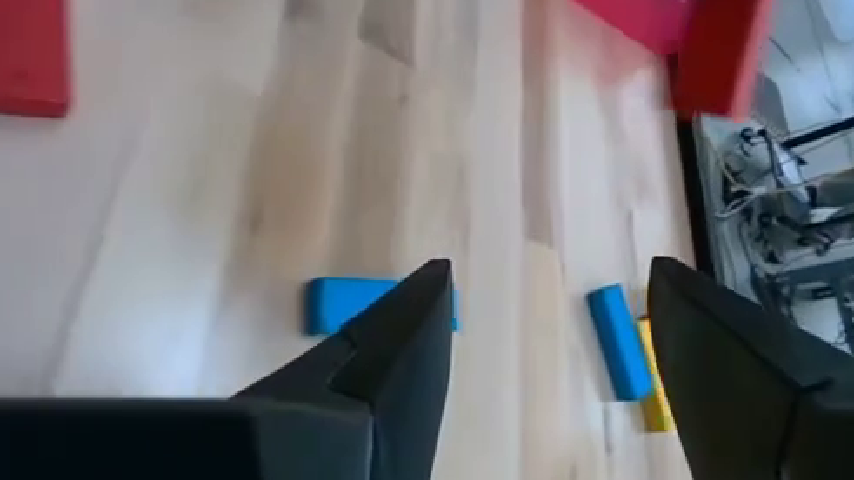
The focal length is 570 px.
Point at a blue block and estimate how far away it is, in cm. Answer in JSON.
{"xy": [616, 331], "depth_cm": 38.2}
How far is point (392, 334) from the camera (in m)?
0.074
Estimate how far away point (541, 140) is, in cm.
41.3
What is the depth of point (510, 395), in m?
0.317
